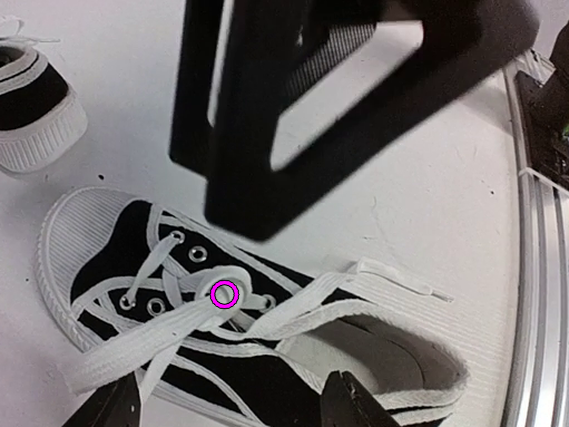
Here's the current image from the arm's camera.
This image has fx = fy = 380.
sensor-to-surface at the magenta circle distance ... 14.9 cm
